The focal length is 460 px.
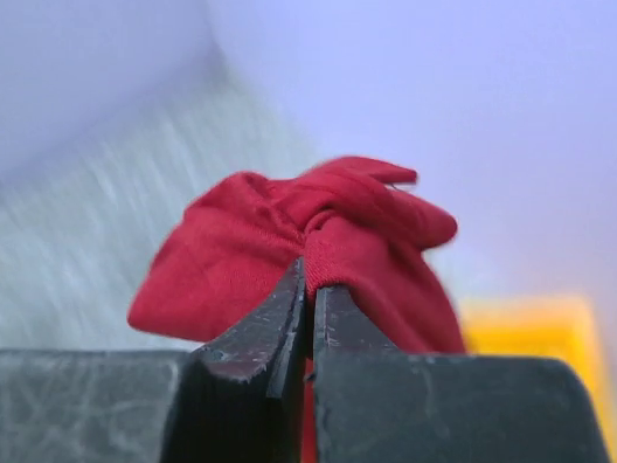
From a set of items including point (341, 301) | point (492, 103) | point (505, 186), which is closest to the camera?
point (341, 301)

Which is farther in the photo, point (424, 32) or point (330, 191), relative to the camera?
point (424, 32)

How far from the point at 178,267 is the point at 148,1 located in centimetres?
74.5

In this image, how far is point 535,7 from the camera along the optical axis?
1.058 feet

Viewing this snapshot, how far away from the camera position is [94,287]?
67.6 cm

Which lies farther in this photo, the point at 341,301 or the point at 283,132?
the point at 283,132

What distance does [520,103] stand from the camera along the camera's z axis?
38.6cm

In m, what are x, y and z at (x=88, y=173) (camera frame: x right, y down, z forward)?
(-0.377, -0.100, 0.798)

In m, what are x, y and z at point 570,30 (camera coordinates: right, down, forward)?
(0.188, -0.144, 0.311)

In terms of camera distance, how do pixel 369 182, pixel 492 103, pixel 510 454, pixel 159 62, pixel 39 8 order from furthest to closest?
pixel 159 62 → pixel 39 8 → pixel 492 103 → pixel 369 182 → pixel 510 454

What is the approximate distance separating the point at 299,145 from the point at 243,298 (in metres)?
0.648

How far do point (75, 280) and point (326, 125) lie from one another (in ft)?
1.437

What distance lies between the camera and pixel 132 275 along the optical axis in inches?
26.68

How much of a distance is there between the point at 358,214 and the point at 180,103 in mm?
801

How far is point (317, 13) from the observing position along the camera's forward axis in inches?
21.86

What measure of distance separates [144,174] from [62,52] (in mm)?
226

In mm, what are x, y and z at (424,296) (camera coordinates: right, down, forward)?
(42, 23, 164)

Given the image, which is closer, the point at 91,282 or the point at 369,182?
the point at 369,182

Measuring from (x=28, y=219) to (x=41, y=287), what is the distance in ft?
0.460

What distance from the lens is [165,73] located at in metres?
0.862

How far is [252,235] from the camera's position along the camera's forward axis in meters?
0.158

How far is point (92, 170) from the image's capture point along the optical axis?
80.2cm

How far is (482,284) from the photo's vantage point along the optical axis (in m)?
0.604
